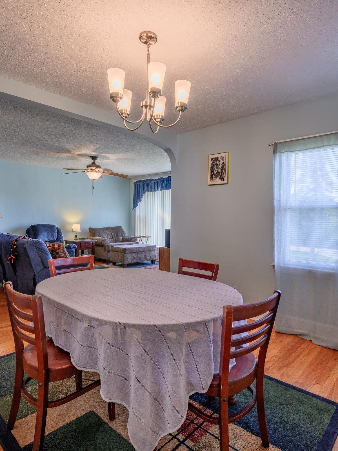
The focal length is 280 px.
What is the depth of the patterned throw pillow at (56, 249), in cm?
455.1
